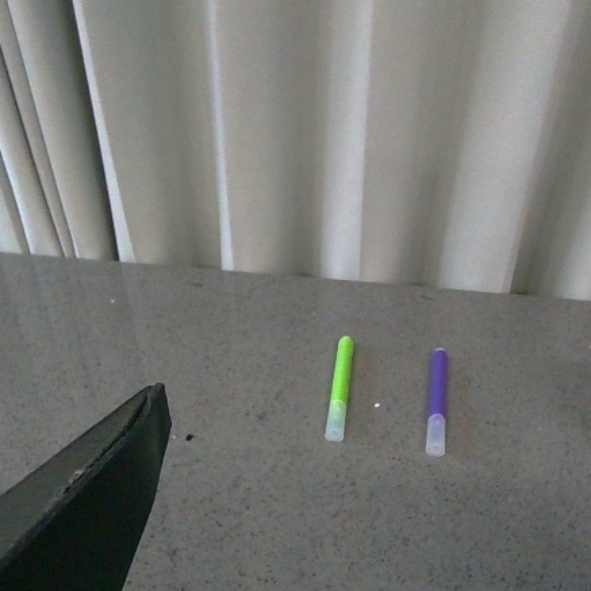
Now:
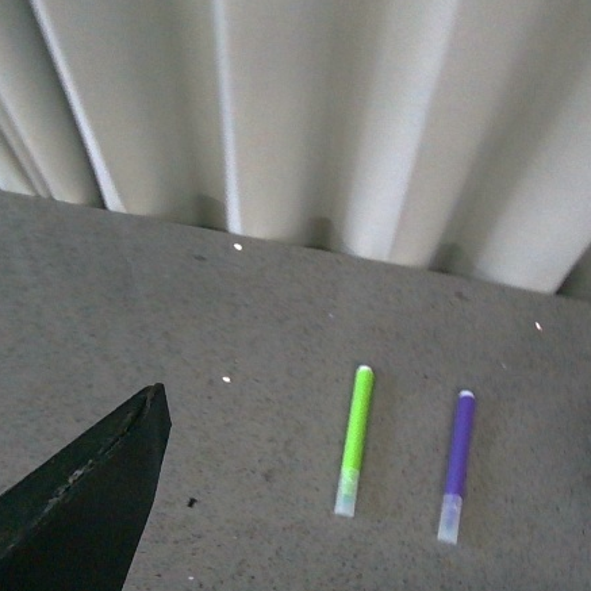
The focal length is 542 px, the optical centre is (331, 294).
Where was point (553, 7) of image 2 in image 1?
[435, 22]
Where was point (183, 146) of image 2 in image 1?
[181, 191]
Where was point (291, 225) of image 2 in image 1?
[273, 248]
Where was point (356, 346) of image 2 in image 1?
[337, 331]
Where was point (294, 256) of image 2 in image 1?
[279, 280]
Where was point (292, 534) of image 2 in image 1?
[287, 455]
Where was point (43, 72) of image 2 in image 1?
[76, 131]
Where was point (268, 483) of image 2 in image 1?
[261, 421]
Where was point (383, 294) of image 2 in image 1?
[357, 299]
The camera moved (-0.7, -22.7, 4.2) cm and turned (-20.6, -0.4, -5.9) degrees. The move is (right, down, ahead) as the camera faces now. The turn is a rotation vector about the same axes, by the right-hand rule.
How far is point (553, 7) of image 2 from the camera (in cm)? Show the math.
In image 1: (435, 22)
Lens distortion: small
Corrected for the turn = (435, 22) rotated by (20.6, 0.4, 5.9) degrees = (520, -274)
Disparity in y = -274 - 7 = -281 px
Pixels from centre = -274 - 294 = -568 px
Depth = (focal length · move down - pixels from centre · move ahead) / disparity = (542 · (-22.7) - (-568) · 4.2) / (-281) = (-12303.4 - (-2385.6)) / (-281) = -9917.8 / (-281) = 35.3 cm
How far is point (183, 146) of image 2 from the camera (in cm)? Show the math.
In image 1: (181, 191)
Lens distortion: small
Corrected for the turn = (181, 191) rotated by (20.6, 0.4, 5.9) degrees = (186, -54)
Disparity in y = -54 - 146 = -200 px
Pixels from centre = -54 - 294 = -348 px
Depth = (focal length · move down - pixels from centre · move ahead) / disparity = (542 · (-22.7) - (-348) · 4.2) / (-200) = (-12303.4 - (-1461.6)) / (-200) = -10841.8 / (-200) = 54.2 cm
